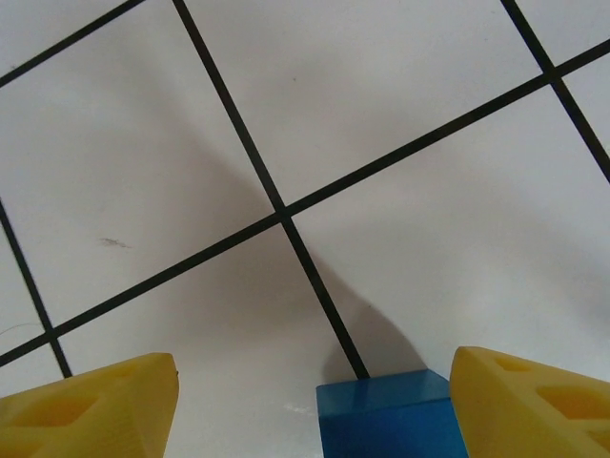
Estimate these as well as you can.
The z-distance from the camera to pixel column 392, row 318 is 12 cm.
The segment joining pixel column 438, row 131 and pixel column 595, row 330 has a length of 8 cm.
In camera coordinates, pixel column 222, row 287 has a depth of 13 cm.
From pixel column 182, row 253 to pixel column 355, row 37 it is 10 cm.
